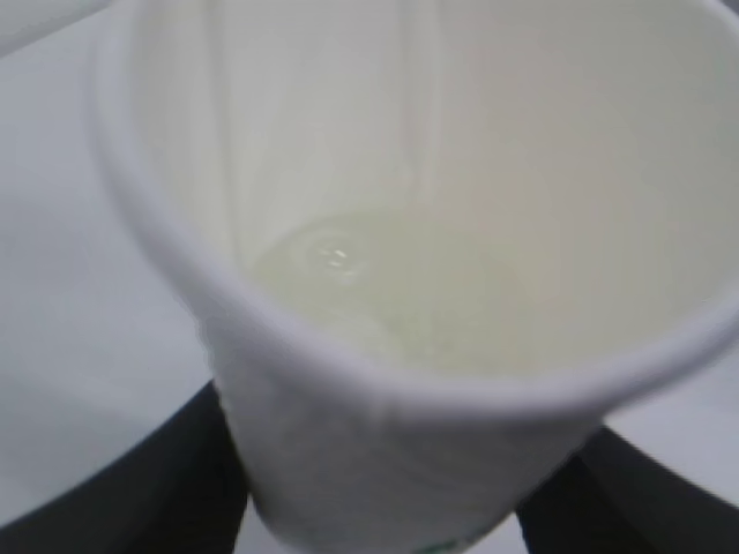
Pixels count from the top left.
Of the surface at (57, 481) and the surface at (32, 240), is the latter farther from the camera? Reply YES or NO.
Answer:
YES
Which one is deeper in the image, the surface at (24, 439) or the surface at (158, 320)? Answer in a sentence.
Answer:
Depth comparison of the surface at (158, 320) and the surface at (24, 439): the farther is the surface at (158, 320).
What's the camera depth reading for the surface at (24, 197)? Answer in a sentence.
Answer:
The estimated depth of the surface at (24, 197) from the camera is 0.307 m.
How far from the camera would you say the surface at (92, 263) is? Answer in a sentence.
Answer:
The surface at (92, 263) appears at a camera distance of 0.275 m.
